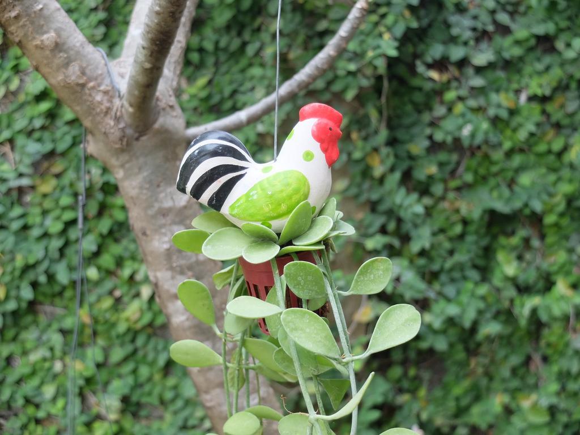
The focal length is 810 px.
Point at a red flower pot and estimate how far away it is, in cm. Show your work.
Pixel: (266, 282)
Endpoints: (242, 269), (327, 308)
Apparent size = √((327 − 242)² + (308 − 269)²) = 94 px
Actual size ≈ 6.3 cm
Depth = focal length × actual size / apparent size = 810 × 6.3 / 94 = 54.3 cm
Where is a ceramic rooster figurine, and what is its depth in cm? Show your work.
Pixel: (264, 182)
Endpoints: (179, 191), (338, 151)
Apparent size = √((338 − 179)² + (191 − 151)²) = 164 px
Actual size ≈ 10.8 cm
Depth = focal length × actual size / apparent size = 810 × 10.8 / 164 = 53.3 cm
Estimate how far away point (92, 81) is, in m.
0.717
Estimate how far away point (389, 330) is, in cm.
48.2
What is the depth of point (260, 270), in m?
0.544
